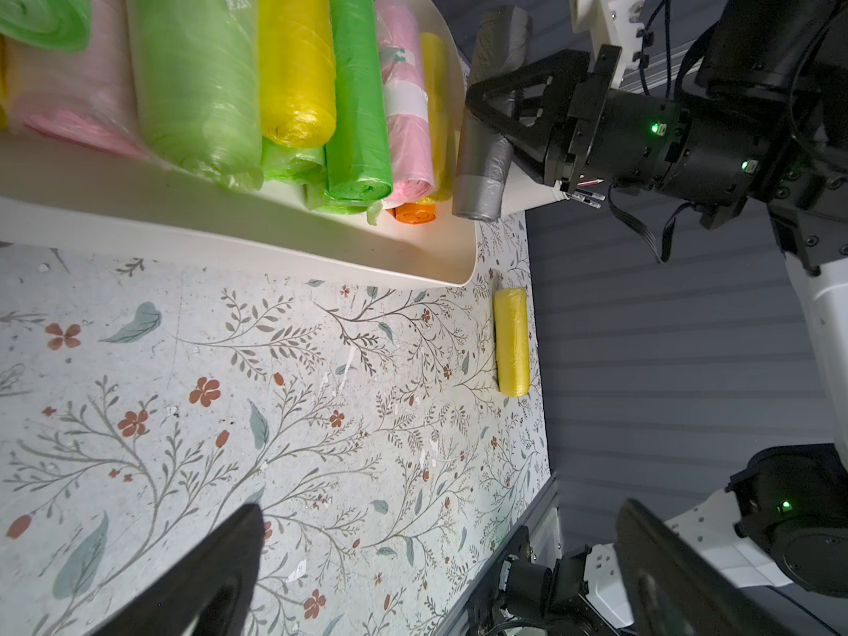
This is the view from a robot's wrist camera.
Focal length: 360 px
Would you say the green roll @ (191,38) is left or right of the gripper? left
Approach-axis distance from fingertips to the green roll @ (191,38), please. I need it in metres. ~0.113 metres
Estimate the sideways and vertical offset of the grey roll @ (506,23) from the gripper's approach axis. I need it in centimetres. 5.0 centimetres to the right, 14.9 centimetres up
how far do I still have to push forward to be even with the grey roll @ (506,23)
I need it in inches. ~10.0 inches
